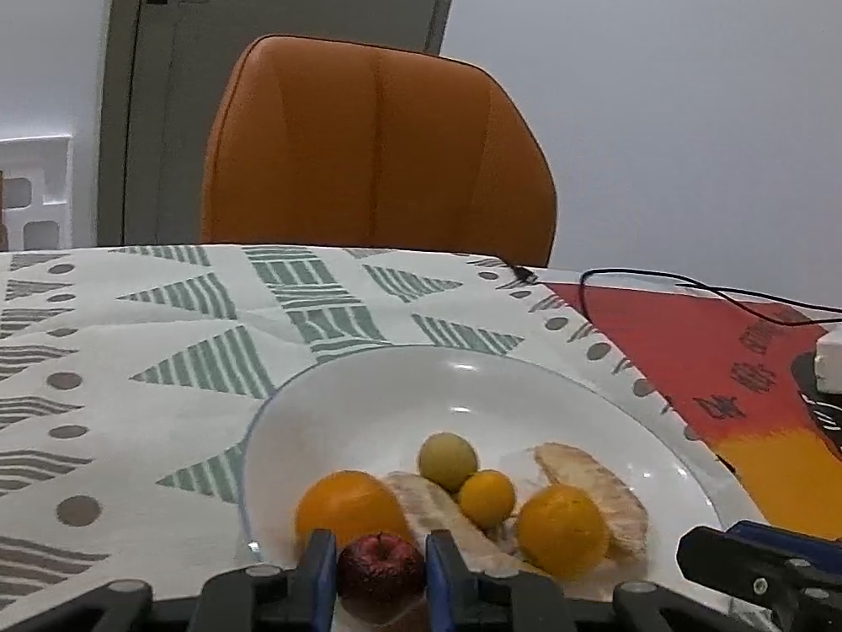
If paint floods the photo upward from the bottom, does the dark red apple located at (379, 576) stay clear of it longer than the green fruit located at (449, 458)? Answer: no
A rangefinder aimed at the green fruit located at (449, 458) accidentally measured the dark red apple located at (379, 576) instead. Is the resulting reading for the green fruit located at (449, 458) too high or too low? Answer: too low
